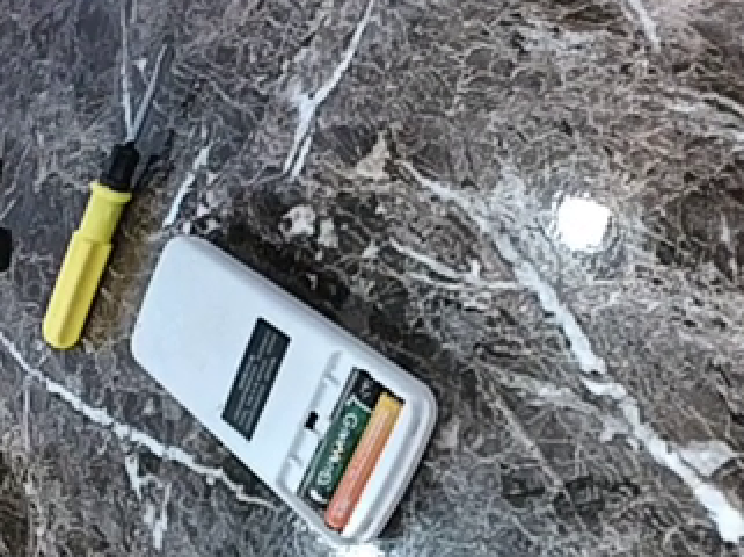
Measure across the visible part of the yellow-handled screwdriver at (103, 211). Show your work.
Physical span ≈ 14.8 cm
Edges: (54, 346), (165, 47)
Span in pixels = sqrt((165 - 54)^2 + (346 - 47)^2) = 319 px
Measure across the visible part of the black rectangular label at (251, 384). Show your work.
Physical span ≈ 3.5 cm
Edges: (235, 428), (274, 328)
Span in pixels = sqrt((274 - 235)^2 + (428 - 328)^2) = 107 px
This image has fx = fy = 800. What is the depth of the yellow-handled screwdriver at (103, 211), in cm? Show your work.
Distance = focal length * physical span / span in pixels = 800 * 14.8 / 319 = 37.1 cm
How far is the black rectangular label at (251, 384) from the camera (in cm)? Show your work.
Distance = focal length * physical span / span in pixels = 800 * 3.5 / 107 = 26.2 cm
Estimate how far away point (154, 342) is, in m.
0.295
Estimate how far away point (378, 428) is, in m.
0.223
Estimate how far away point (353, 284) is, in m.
0.251
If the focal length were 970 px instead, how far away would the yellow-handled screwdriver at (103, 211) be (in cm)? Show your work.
Distance = focal length * physical span / span in pixels = 970 * 14.8 / 319 = 45.0 cm
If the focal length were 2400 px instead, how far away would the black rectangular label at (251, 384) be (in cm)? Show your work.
Distance = focal length * physical span / span in pixels = 2400 * 3.5 / 107 = 78.5 cm
